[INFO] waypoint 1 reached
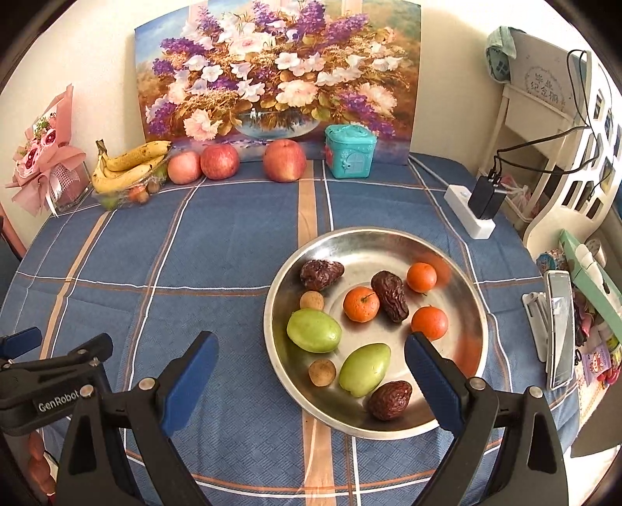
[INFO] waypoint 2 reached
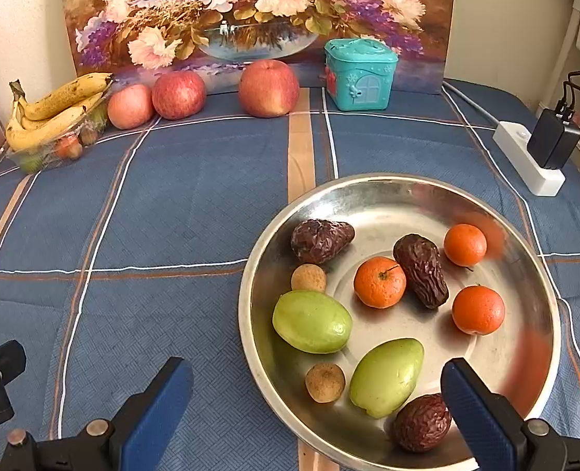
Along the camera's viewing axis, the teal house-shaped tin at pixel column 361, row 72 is 34.8cm out.
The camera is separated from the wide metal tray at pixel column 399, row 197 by 26.7cm.
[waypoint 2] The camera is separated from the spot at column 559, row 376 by 16.7cm.
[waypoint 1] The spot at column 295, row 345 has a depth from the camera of 22.1cm.
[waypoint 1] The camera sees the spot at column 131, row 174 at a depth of 34.4cm.
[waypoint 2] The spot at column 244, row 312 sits 19.4cm from the camera.
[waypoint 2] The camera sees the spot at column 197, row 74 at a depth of 39.7cm.
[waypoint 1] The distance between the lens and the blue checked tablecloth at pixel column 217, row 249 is 30.6cm.
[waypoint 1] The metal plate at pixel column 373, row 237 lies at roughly 28.9cm from the camera.
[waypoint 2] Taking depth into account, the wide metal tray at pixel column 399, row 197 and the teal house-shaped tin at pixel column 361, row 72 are 18.6cm apart.
